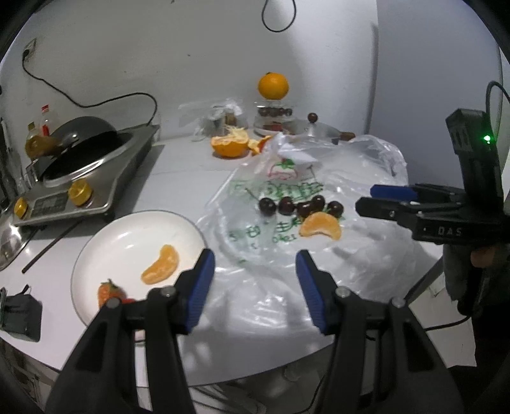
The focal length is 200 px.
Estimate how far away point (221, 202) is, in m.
0.263
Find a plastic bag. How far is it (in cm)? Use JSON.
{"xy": [255, 294], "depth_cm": 19.1}
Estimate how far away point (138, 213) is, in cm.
24.3
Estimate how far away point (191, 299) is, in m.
0.074
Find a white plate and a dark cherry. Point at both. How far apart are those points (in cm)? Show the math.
White plate: at (124, 247), depth ≈ 22.2 cm
Dark cherry: at (266, 204), depth ≈ 28.5 cm
Offset across the image ≈ 20.5 cm
Depth offset = 28.5 - 22.2 = 6.3 cm
Distance = sqrt(offset across the image^2 + depth offset^2) = sqrt(20.5^2 + 6.3^2) = 21.4 cm
